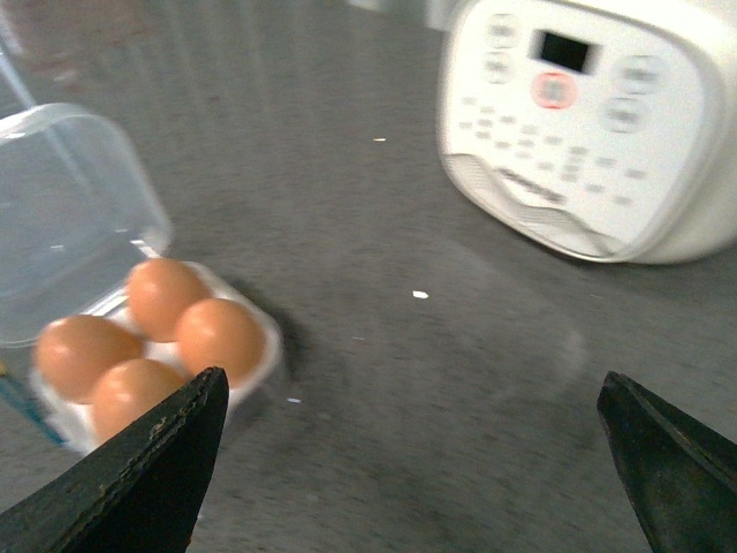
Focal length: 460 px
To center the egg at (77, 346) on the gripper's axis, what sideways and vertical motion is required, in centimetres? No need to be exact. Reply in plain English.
The in-plane displacement from the gripper axis to the egg at (77, 346) amounts to 15cm left and 6cm down.
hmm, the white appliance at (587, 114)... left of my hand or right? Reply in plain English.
In the photo, the white appliance at (587, 114) is found to the right of the gripper.
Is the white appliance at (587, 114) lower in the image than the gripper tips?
No.
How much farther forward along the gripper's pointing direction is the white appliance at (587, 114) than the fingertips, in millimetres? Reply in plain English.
In the gripper's forward direction, the gap from the tips to the white appliance at (587, 114) measures 158mm.
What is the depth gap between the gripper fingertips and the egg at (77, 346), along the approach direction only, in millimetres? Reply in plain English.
For the fingertips to be even with the egg at (77, 346), the arm must advance 93mm.
